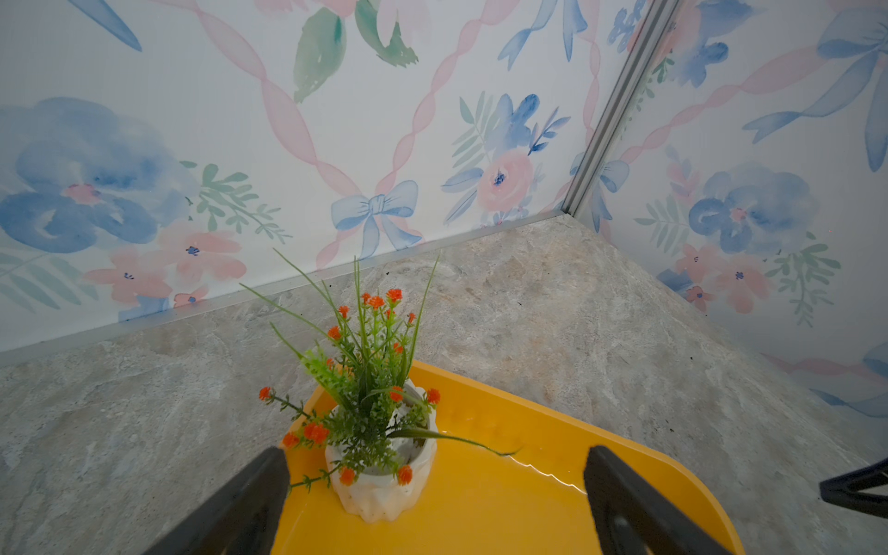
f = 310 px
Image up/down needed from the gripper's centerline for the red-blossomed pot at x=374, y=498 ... down
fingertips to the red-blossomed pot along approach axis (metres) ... 0.07
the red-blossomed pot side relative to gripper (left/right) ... left
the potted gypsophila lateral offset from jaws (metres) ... 0.04 to the left
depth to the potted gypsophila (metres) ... 0.20
